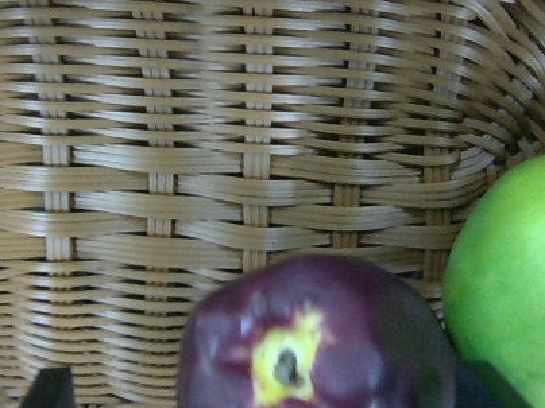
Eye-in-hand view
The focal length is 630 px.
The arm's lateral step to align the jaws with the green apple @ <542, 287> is 6.9 cm to the right.
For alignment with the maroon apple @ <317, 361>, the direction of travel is right.
